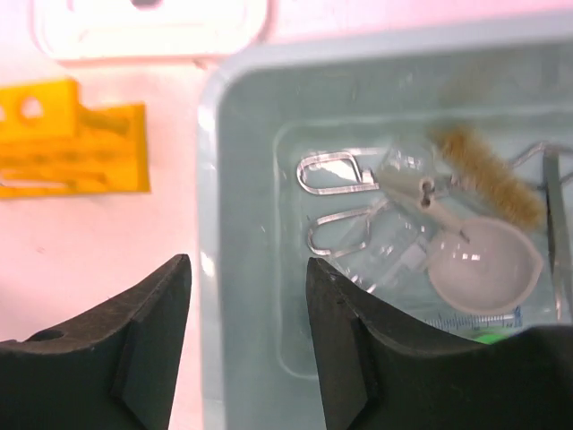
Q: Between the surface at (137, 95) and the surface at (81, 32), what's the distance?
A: About 8.0 cm apart.
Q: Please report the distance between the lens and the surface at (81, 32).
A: Its depth is about 33.3 cm.
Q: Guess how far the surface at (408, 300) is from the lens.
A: The surface at (408, 300) sits about 30.7 cm away.
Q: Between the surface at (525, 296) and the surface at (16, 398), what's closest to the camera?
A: The surface at (16, 398) is closer to the camera.
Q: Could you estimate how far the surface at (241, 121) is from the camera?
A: Approximately 22.3 cm.
